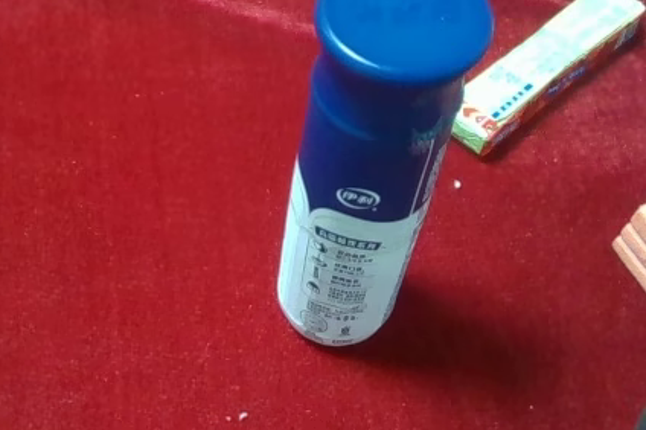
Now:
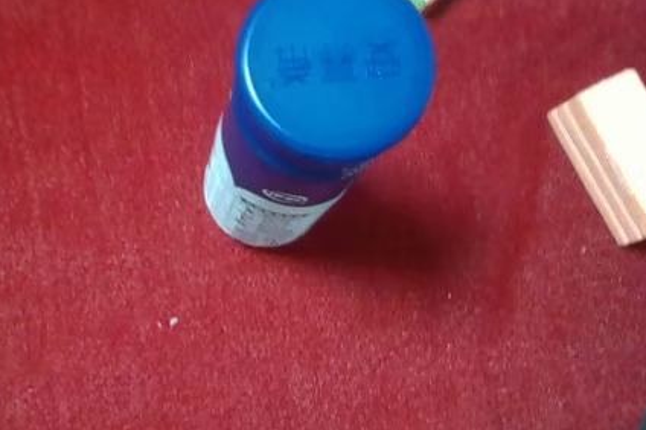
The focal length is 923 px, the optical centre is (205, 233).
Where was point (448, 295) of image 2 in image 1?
[530, 406]
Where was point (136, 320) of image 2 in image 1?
[205, 414]
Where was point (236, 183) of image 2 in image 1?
[311, 207]
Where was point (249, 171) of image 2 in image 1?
[324, 166]
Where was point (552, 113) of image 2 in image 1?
[616, 240]
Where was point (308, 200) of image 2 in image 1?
[380, 202]
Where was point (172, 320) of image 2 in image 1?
[242, 416]
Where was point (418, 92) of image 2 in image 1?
[476, 40]
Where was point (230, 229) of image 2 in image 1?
[303, 315]
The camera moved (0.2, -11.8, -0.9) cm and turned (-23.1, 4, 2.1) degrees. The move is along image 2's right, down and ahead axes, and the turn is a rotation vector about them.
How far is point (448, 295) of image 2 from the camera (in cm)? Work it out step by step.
In image 1: (530, 406)
Lens distortion: small
Without the rotation = (530, 406) rotated by (23.1, -4, -2.1) degrees = (460, 18)
Parallax in y = 18 - 295 = -277 px
Pixels from centre = 18 - 233 = -215 px
Depth = (focal length × move down - pixels from centre × move ahead) / parallax = (923 × (-11.8) - (-215) × (-0.9)) / (-277) = (-10891.4 - 193.5) / (-277) = -11084.9 / (-277) = 40.0 cm
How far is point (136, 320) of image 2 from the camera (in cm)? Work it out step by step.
In image 1: (205, 414)
Lens distortion: small
Without the rotation = (205, 414) rotated by (23.1, -4, -2.1) degrees = (139, 38)
Parallax in y = 38 - 320 = -282 px
Pixels from centre = 38 - 233 = -195 px
Depth = (focal length × move down - pixels from centre × move ahead) / parallax = (923 × (-11.8) - (-195) × (-0.9)) / (-282) = (-10891.4 - 175.5) / (-282) = -11066.9 / (-282) = 39.2 cm
